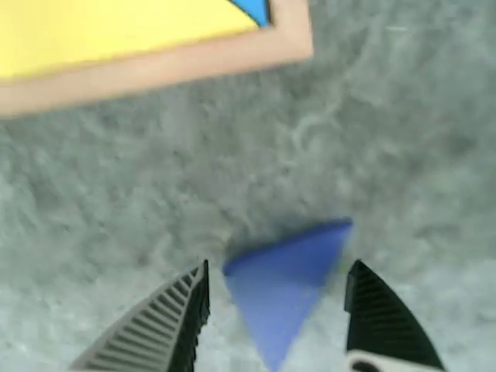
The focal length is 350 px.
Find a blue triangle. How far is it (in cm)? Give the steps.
Position in the image: (276, 280)
Edge pixels: (241, 256), (317, 299)
Size in the image = √((317 − 241)² + (299 − 256)²) = 87 px
True size ≈ 3.8 cm
Depth = focal length × true size ÷ size in the image = 350 × 3.8 ÷ 87 = 15.3 cm
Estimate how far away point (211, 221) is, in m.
0.137
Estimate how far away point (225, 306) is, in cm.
15.5
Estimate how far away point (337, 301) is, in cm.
14.9
